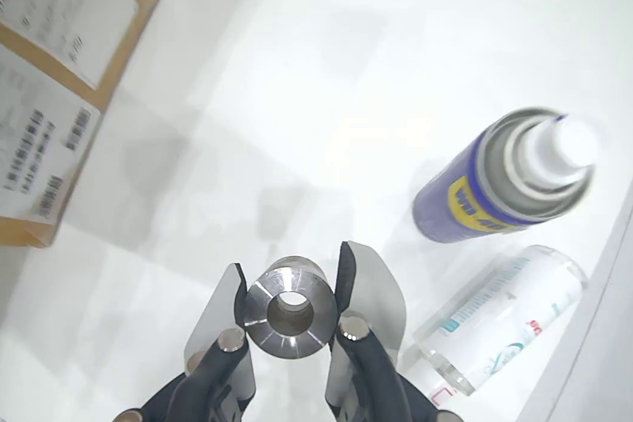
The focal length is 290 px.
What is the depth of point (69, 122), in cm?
20.7
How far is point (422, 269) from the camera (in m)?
0.200
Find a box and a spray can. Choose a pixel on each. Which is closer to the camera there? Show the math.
Box: pixel (35, 24), depth ≈ 15.4 cm
Spray can: pixel (528, 167), depth ≈ 8.9 cm
Comparison: 8.9 < 15.4
Closer to the camera: spray can
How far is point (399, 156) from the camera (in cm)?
20.4
